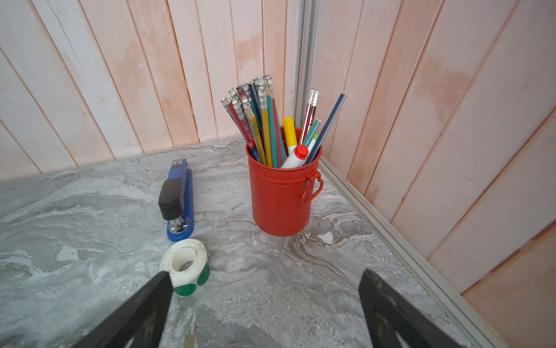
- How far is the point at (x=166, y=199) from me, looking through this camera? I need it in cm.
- roughly 25.7 cm
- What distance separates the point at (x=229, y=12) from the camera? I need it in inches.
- roughly 15.1 in
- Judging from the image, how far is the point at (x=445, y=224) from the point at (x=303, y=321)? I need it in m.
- roughly 0.214 m
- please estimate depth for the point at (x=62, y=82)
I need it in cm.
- roughly 36.9 cm
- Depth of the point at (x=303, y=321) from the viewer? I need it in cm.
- roughly 20.5 cm
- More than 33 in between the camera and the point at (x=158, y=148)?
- no
